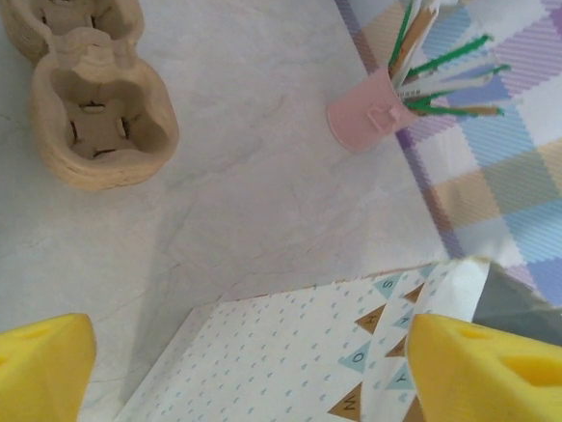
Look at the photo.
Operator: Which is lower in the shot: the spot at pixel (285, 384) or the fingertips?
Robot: The spot at pixel (285, 384)
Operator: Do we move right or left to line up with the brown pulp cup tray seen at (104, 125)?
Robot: Left
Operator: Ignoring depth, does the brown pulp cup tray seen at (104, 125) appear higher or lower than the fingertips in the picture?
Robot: Higher
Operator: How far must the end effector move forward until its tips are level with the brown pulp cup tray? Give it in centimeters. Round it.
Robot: 25 cm
